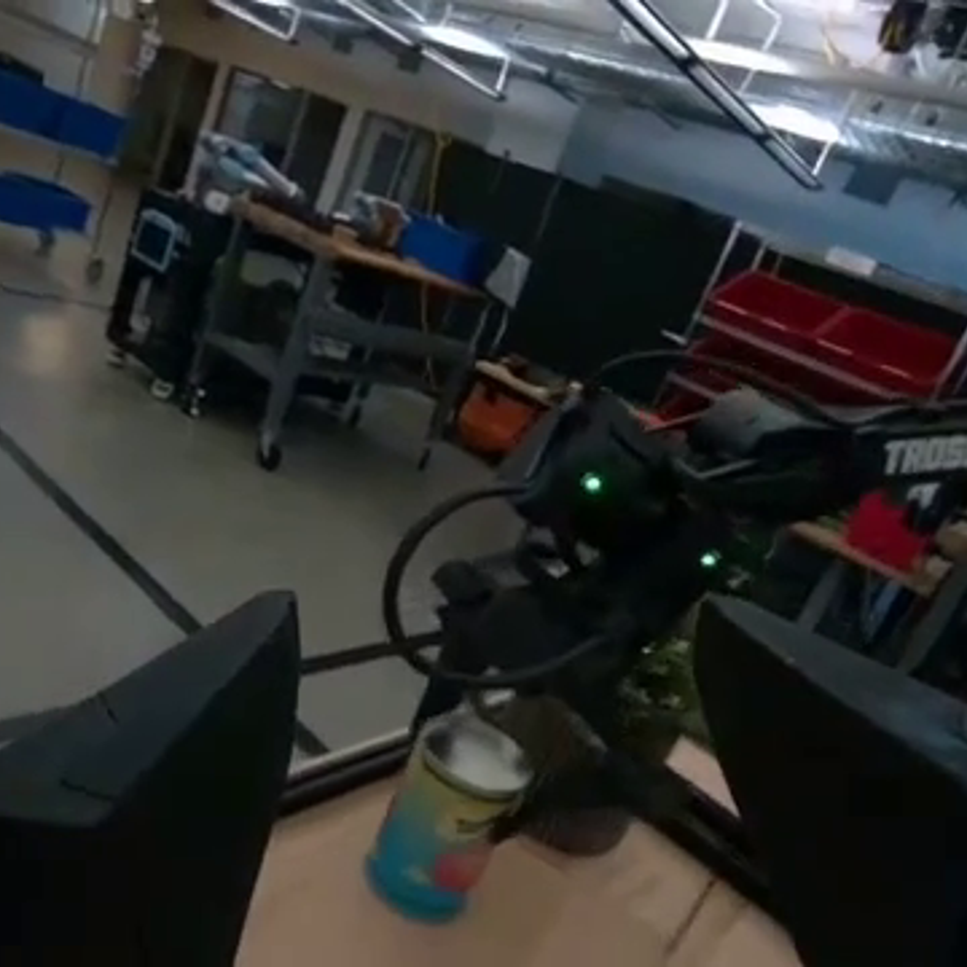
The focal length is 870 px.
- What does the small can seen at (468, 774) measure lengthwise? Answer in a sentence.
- Based on the photo, the length of the small can seen at (468, 774) is estimated at 11.7 cm.
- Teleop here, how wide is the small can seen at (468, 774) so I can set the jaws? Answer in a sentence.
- Edge to edge, the small can seen at (468, 774) spans 5.7 cm.
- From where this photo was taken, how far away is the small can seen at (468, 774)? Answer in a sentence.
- The distance between the lens and the small can seen at (468, 774) is 47.8 cm.
